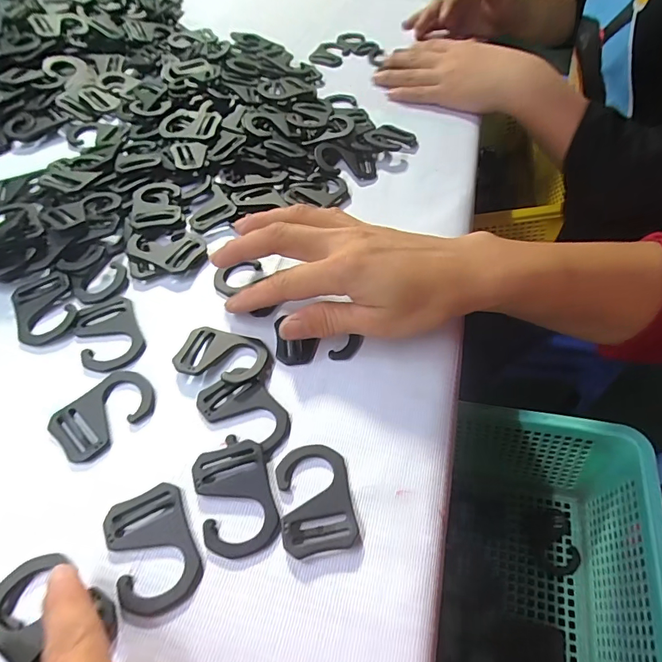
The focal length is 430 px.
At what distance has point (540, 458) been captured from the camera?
383mm

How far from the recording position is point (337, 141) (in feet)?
1.166

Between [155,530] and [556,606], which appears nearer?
[155,530]

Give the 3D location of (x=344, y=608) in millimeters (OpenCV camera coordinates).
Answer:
(6, 118, 188)

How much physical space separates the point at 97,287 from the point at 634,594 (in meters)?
0.414

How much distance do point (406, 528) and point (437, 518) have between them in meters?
0.016

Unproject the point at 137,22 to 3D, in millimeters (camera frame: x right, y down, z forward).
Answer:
(-204, -326, 451)

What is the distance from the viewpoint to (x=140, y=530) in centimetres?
20.0

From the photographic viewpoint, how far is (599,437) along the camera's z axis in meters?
0.337

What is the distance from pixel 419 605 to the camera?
19.0cm

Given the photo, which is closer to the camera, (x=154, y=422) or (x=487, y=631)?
(x=154, y=422)

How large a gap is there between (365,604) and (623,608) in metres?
0.237

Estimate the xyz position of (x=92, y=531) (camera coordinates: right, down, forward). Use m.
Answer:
(-0.109, 0.092, 0.203)

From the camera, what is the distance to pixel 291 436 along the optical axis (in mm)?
229

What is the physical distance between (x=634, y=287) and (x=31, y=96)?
50.4cm

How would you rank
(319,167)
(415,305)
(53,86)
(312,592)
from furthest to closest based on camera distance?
(53,86), (319,167), (415,305), (312,592)

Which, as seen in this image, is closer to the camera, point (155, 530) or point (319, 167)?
point (155, 530)

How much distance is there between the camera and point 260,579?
19.3 cm

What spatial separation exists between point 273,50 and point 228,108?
132mm

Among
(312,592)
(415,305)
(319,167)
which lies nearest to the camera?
(312,592)

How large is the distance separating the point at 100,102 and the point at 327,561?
1.385ft

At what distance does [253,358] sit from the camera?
0.255 m

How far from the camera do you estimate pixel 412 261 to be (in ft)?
0.746
